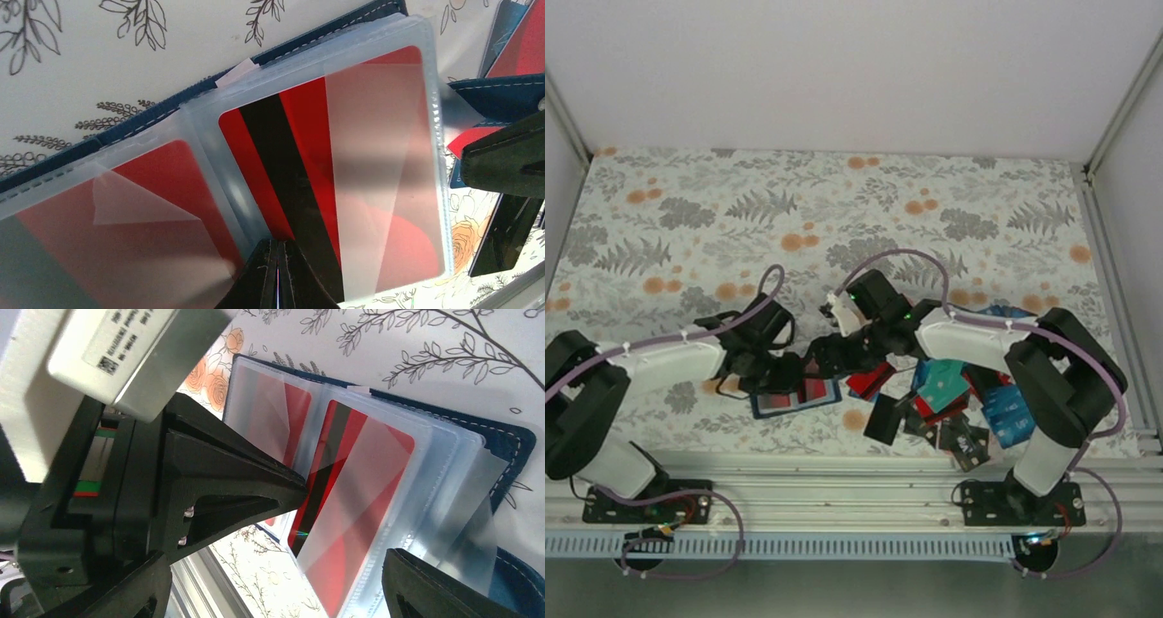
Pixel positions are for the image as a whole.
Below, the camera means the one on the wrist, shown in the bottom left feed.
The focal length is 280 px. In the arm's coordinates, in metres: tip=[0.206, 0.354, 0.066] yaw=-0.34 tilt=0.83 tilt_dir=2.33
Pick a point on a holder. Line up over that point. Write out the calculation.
Holder: at (514, 437)
Going straight down, the gripper lands at: (341, 535)
Offset right in the picture ≈ 0.055 m
Offset up in the picture ≈ 0.043 m
Picture right, in the arm's axes = (cos(yaw), sin(yaw)) = (cos(-0.34), sin(-0.34)) = (0.943, -0.333)
Picture up, in the arm's axes = (-sin(yaw), cos(yaw)) = (0.333, 0.943)
Move = offset right · picture right + offset up · picture up = 0.055 · (0.943, -0.333) + 0.043 · (0.333, 0.943) = (0.066, 0.022) m
New position = tip + move = (0.206, 0.354) + (0.066, 0.022) = (0.272, 0.376) m
Length of the move = √(0.066² + 0.022²) = 0.070 m
Lined up already (within 0.02 m)? 0.070 ≥ 0.02, so no
